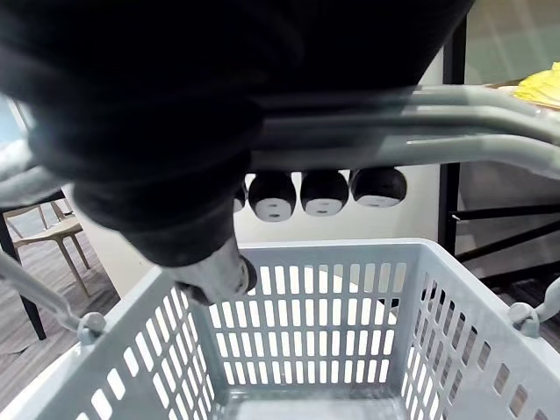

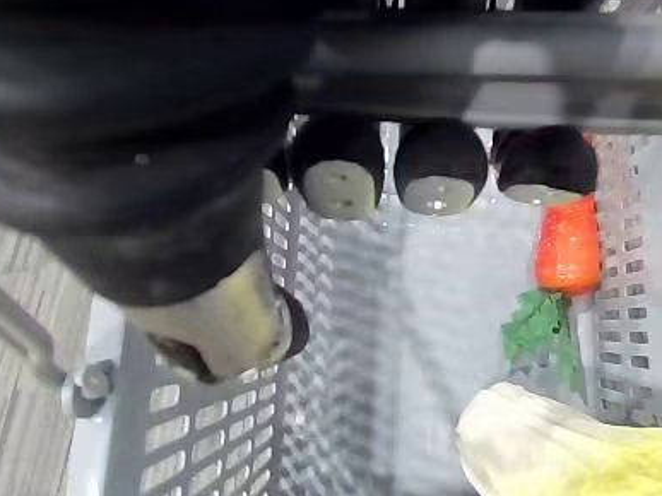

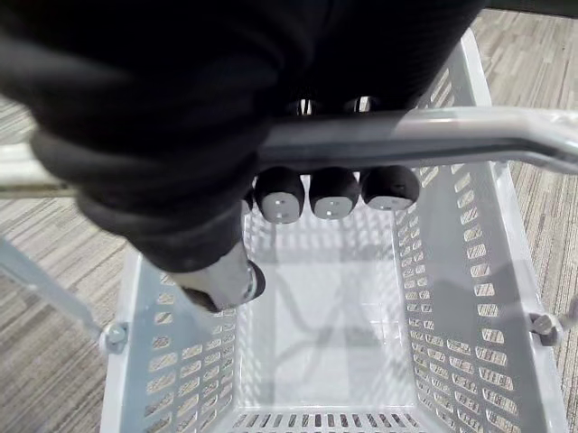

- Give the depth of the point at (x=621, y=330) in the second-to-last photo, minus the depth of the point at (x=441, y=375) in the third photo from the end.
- 10.6 cm.
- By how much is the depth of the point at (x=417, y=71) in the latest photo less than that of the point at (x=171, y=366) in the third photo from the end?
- 15.7 cm.
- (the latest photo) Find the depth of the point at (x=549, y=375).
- 13.5 cm.
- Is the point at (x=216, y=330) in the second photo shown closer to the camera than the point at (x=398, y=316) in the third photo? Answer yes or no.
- Yes.
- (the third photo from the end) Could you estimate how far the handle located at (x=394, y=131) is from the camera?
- 7.2 cm.
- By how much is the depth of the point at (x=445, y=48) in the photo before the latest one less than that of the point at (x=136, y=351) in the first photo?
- 10.8 cm.
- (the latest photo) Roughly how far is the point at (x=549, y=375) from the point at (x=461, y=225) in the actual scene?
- 10.2 cm.
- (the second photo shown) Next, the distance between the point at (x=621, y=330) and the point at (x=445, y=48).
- 30.4 cm.
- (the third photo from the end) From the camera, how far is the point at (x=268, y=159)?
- 7.9 cm.
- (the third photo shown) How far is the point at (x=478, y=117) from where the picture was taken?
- 7.3 cm.
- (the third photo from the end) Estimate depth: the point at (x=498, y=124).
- 7.0 cm.
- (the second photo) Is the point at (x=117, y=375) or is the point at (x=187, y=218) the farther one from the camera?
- The point at (x=117, y=375).
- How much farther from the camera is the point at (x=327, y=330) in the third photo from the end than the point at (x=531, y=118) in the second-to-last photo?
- 20.8 cm.
